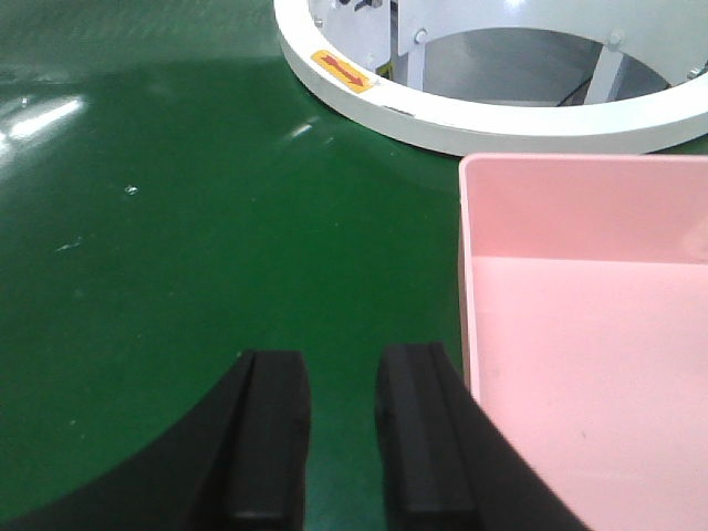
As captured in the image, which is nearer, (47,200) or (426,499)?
(426,499)

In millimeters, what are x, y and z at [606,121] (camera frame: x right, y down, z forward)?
(222, -102, 462)

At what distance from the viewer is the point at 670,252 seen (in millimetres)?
409

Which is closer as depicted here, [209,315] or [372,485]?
[372,485]

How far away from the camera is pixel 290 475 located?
79 mm

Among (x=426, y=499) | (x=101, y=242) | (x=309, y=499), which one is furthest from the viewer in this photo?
(x=101, y=242)

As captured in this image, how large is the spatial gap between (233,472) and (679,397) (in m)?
0.364

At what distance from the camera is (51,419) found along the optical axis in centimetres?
38.1

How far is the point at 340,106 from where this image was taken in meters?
0.546

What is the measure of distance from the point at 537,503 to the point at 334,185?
44.7 centimetres

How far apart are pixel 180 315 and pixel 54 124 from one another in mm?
314

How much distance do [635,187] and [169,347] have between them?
1.141 ft

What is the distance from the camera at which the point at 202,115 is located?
592 mm

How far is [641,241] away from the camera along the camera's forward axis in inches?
15.94

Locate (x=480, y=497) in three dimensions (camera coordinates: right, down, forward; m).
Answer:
(0.018, 0.032, 0.070)

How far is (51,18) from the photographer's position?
0.759m

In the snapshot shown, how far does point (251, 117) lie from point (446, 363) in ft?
1.701

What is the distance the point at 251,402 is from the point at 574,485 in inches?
11.80

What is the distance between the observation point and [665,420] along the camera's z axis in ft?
1.125

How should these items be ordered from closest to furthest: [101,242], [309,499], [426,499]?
1. [426,499]
2. [309,499]
3. [101,242]

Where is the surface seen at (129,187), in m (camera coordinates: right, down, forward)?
(-0.202, -0.053, 0.527)

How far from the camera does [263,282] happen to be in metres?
0.443

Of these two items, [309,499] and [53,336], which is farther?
[53,336]
